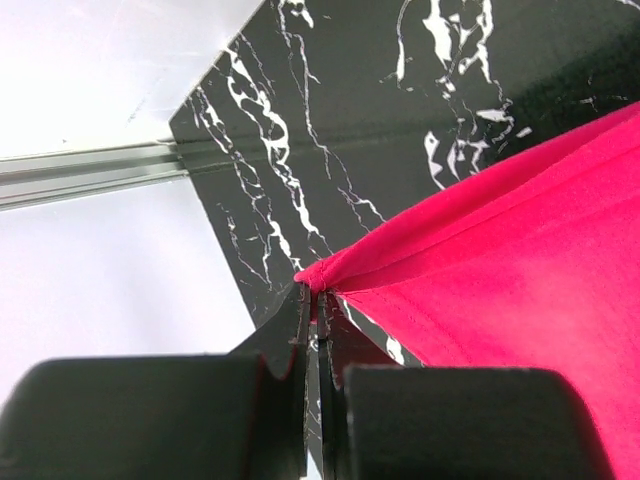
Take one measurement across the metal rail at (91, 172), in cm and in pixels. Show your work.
Actual span ≈ 3.7 cm
Opposite edges: (89, 149), (94, 193)
Span in pixels = sqrt((94 - 89)^2 + (193 - 149)^2) = 44 px
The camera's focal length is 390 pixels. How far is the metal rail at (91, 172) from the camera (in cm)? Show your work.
Depth = focal length * actual span / span in pixels = 390 * 3.7 / 44 = 32.8 cm
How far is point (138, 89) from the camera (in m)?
0.28
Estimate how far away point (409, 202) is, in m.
0.22
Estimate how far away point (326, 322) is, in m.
0.10
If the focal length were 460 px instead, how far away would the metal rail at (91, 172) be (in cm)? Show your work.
Depth = focal length * actual span / span in pixels = 460 * 3.7 / 44 = 38.7 cm
